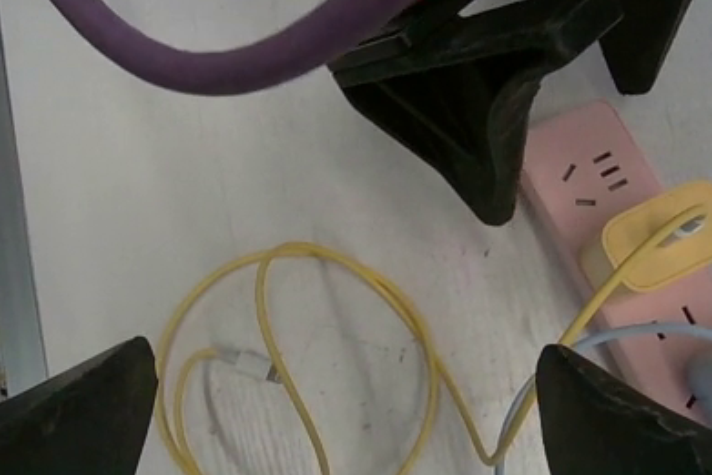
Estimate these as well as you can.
Query: If you scanned the image starting at its left edge, which would you reach last, the socket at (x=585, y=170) or the yellow plug?
Result: the yellow plug
Query: To blur out the socket for privacy, which half of the image should I blur, right or left?
Result: right
Query: Would a small move of the gripper to the camera's left take it farther from the yellow plug?
Result: yes
